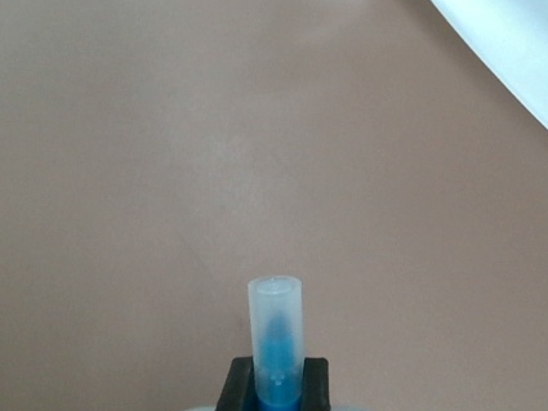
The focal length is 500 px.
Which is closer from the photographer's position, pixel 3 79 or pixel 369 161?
pixel 369 161

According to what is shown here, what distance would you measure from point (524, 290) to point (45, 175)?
1.353 ft

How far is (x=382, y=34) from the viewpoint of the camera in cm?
52.5

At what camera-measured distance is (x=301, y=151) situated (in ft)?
1.467

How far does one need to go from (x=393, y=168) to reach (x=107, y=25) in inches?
14.59

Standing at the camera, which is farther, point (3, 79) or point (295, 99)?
point (3, 79)

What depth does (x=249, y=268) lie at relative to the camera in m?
0.388

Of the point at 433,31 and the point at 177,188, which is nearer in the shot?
the point at 177,188

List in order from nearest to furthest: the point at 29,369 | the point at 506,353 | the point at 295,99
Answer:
the point at 506,353
the point at 29,369
the point at 295,99

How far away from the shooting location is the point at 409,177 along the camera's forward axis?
1.374ft

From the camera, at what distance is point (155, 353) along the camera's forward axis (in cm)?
35.9

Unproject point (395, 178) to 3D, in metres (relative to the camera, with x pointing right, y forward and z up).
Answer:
(0.104, 0.420, 0.023)

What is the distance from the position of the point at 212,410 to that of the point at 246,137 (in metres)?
0.351

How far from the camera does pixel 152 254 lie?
0.405 metres

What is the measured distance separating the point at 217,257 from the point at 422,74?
27.2cm

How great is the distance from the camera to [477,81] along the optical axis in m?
0.472

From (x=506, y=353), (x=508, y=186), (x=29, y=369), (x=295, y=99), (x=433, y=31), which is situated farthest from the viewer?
(x=433, y=31)

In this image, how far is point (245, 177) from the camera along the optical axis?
1.436ft

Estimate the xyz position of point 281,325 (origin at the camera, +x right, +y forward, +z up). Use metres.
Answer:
(0.002, 0.145, -0.035)

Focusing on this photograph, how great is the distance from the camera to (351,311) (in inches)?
14.14

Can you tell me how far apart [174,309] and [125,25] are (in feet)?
1.169

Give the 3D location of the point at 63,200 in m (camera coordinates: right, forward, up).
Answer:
(-0.180, 0.444, 0.004)

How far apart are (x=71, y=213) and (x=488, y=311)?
1.128 ft
